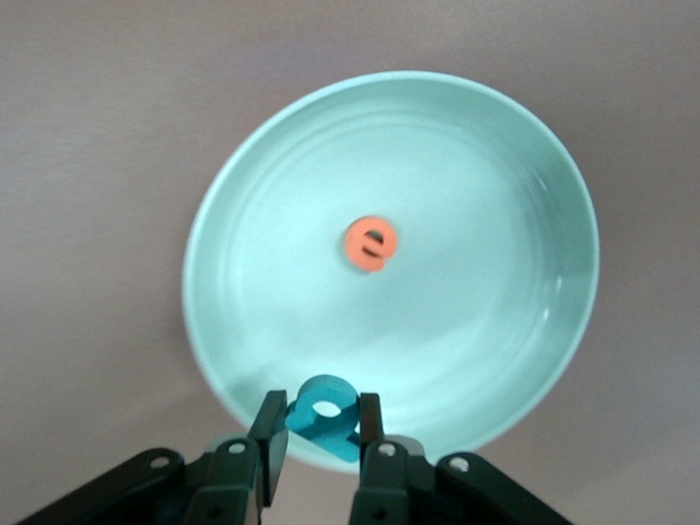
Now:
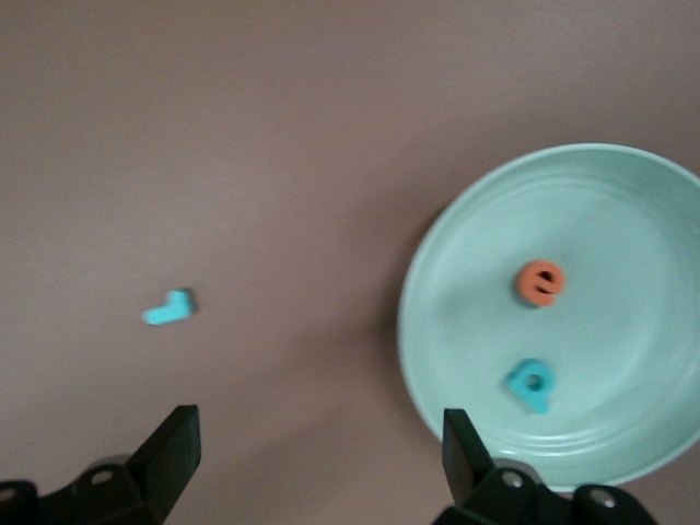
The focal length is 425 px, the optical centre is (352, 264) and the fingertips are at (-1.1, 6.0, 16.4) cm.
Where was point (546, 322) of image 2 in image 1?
[380, 289]
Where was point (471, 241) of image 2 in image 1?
[274, 205]
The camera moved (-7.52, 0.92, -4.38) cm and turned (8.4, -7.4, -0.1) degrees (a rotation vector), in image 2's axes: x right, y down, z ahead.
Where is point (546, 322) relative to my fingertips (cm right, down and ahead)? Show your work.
Same point in image 1: (380, 289)
Lens distortion: small
With the camera's turn undone = (380, 289) rotated by (-8.4, 7.4, 0.1) degrees = (437, 354)
Shift in x = 437 - 546 = -109 px
Pixels from centre = 437 - 352 = 85 px
Depth = (focal length * move right - pixels from centre * move ahead) / shift = (425 * (-7.52) - 85 * (-4.38)) / (-109) = (-3196 - (-372.3)) / (-109) = -2823.7 / (-109) = 25.9 cm
Right of the camera = (x - centre x) * depth / focal length = (546 - 352) * 25.9 / 425 = 11.8 cm
Down from the camera = (y - centre y) * depth / focal length = (322 - 264) * 25.9 / 425 = 3.5 cm
From the fingertips = (right, down, depth) - fingertips = (11.8, 3.5, 25.9) - (-1.1, 6.0, 16.4) = (12.9, -2.5, 9.5) cm
Between the fingers? no
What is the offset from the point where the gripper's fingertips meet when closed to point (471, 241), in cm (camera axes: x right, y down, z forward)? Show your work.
Same point in image 1: (274, 205)
Lens distortion: small
With the camera's turn undone = (274, 205) rotated by (-8.4, 7.4, 0.1) degrees = (330, 268)
Shift in x = 330 - 471 = -141 px
Pixels from centre = 330 - 352 = -22 px
Depth = (focal length * move right - pixels from centre * move ahead) / shift = (425 * (-7.52) - (-22) * (-4.38)) / (-141) = (-3196 - 96.36) / (-141) = -3292.36 / (-141) = 23.4 cm
Right of the camera = (x - centre x) * depth / focal length = (471 - 352) * 23.4 / 425 = 6.6 cm
Down from the camera = (y - centre y) * depth / focal length = (241 - 264) * 23.4 / 425 = -1.3 cm
From the fingertips = (right, down, depth) - fingertips = (6.6, -1.3, 23.4) - (-1.1, 6.0, 16.4) = (7.7, -7.3, 7.0) cm
Between the fingers? no
